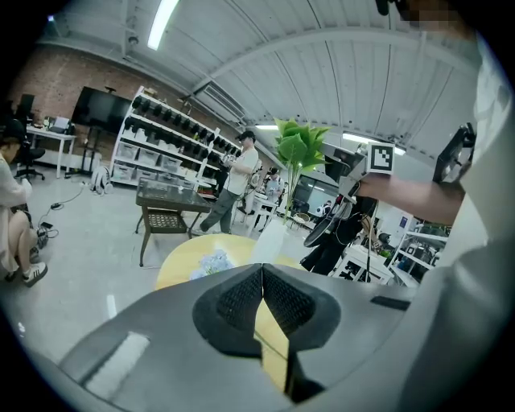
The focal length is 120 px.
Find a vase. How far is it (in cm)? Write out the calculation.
Location: (269, 241)
Opposite edges: (258, 237), (281, 247)
Apparent span = sqrt((281 - 258)^2 + (247 - 237)^2) = 25 px
Actual span ≈ 6.6 cm
Distance from the camera = focal length * actual span / apparent span = 120 * 6.6 / 25 = 31.7 cm
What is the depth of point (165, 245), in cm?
116.6
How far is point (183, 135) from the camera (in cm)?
222.6
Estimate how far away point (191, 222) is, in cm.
189.5
